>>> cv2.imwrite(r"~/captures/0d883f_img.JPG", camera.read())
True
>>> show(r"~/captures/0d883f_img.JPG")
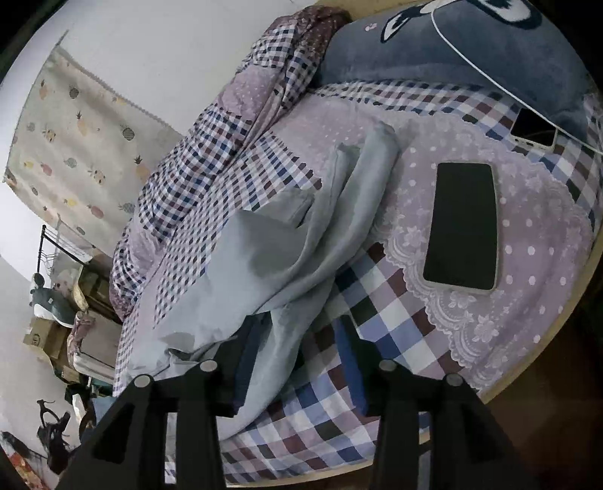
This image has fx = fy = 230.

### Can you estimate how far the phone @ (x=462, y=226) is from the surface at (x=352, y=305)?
14.8cm

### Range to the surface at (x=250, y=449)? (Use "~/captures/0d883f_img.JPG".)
Approximately 22.6cm.

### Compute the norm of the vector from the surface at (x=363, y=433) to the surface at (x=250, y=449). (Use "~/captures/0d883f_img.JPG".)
It's about 16.6cm.

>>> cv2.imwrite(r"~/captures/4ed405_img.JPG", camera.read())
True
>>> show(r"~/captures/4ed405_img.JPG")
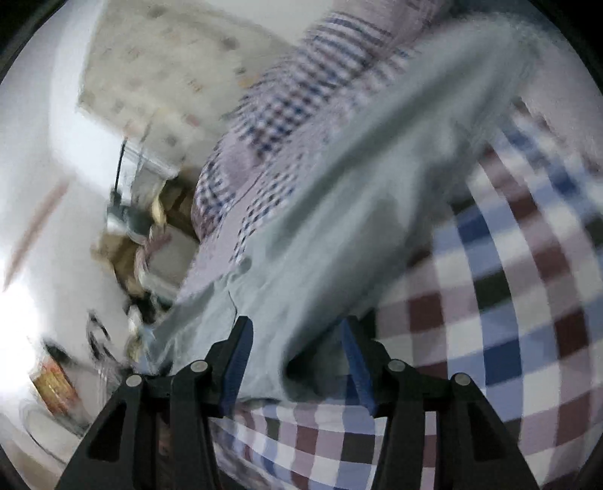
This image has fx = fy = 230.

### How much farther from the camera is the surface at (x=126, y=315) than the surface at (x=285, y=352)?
The surface at (x=126, y=315) sits 144.5cm further back.

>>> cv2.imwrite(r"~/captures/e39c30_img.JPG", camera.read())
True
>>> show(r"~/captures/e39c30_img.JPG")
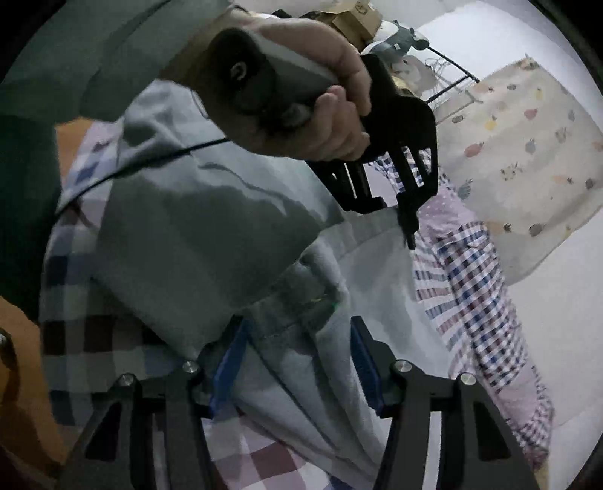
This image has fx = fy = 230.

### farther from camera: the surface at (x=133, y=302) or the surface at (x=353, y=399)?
I think the surface at (x=353, y=399).

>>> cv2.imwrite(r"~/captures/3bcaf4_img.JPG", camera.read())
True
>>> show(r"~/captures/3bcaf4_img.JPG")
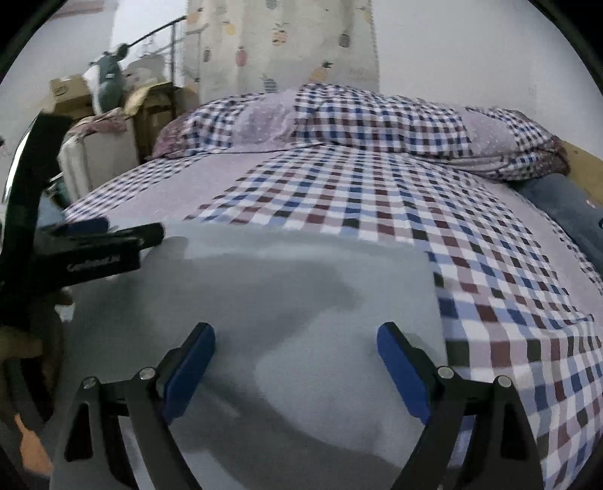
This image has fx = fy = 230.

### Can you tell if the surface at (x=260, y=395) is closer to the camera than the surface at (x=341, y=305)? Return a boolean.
True

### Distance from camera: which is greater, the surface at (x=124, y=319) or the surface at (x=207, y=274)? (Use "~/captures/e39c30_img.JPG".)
Farther: the surface at (x=207, y=274)

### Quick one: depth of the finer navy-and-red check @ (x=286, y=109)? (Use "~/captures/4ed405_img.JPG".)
Close to 68.6cm.

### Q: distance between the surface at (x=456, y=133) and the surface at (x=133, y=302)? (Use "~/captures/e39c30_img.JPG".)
Estimated: 170.1cm.

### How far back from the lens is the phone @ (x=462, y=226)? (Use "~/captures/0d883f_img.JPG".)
19.4cm or so.

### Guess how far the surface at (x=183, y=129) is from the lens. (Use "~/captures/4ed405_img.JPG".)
It's about 124.5cm away.

